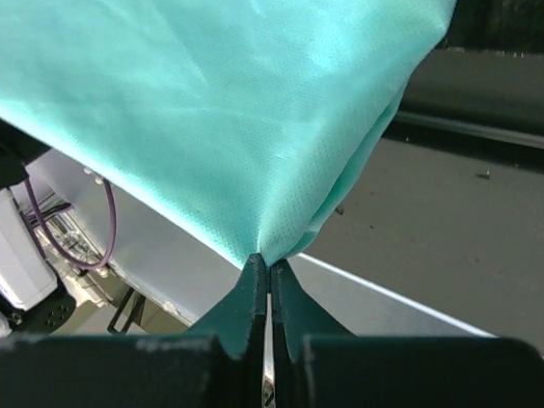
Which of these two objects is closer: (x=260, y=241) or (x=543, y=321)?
(x=260, y=241)

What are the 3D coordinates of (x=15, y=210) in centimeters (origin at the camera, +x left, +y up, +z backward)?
(25.6, -0.6, -40.2)

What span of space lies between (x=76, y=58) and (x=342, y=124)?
13.7cm

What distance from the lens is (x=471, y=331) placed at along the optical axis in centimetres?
23.7

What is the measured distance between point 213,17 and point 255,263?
0.109 meters

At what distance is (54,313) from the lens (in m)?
0.520

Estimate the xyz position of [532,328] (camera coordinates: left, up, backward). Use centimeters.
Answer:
(-13.4, -6.4, -20.5)

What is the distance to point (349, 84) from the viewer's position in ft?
0.498

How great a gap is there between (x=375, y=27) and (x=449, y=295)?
0.157 metres

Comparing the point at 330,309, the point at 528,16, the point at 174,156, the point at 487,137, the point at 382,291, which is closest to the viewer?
the point at 528,16

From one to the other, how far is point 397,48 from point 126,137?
0.122 m

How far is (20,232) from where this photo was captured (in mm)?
421

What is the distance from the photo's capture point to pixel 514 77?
0.452 ft

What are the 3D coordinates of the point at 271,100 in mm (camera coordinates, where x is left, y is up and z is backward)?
(0, 43, -169)

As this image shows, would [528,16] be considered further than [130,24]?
No

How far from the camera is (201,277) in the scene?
51.5cm

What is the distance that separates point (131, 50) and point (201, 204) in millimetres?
83

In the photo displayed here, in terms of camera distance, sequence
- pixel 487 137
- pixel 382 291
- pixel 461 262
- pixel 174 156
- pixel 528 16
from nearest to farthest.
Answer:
pixel 528 16 < pixel 487 137 < pixel 174 156 < pixel 461 262 < pixel 382 291

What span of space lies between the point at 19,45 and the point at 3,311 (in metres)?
0.408

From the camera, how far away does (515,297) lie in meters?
0.199

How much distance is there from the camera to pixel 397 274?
24.7cm

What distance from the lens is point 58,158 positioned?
0.567m

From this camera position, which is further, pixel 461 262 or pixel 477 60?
pixel 461 262
